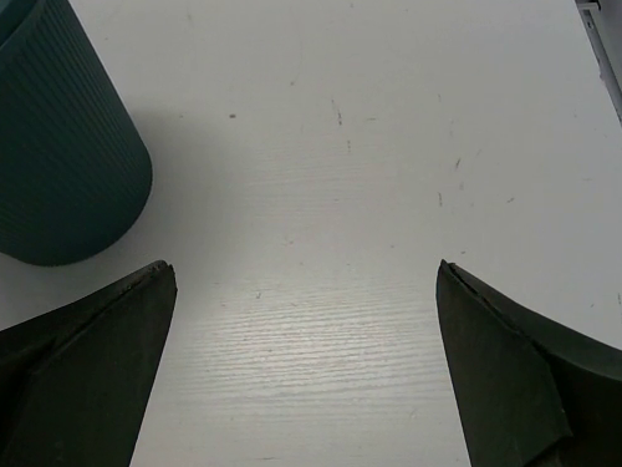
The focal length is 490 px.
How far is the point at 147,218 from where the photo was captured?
46.5 cm

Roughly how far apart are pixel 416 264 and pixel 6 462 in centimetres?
37.5

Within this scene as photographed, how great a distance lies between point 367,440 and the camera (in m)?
0.370

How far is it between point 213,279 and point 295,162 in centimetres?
13.8

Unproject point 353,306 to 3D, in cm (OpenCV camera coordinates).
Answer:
(3.7, 6.2, 41.3)

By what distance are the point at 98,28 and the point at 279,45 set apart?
0.727ft

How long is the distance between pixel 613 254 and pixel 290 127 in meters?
0.320

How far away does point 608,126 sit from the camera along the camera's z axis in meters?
0.462

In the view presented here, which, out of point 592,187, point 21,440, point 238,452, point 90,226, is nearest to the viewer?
point 21,440

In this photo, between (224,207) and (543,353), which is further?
(224,207)

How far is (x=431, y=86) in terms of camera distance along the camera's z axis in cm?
50.1

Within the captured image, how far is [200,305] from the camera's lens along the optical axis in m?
0.426

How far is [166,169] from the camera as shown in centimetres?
48.5

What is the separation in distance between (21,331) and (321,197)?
376mm

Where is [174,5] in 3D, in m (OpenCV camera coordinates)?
(-0.164, -0.275, 0.581)

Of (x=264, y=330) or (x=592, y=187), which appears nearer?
(x=264, y=330)

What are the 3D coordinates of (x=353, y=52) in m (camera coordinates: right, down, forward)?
(0.047, -0.198, 0.528)

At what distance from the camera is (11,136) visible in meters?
0.289

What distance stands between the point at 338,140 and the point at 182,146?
159 millimetres

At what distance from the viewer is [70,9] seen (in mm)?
310

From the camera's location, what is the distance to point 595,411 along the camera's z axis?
6.3 cm

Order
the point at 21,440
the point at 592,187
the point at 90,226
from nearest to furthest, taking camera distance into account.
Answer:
the point at 21,440
the point at 90,226
the point at 592,187

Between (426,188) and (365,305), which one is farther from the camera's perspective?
(426,188)
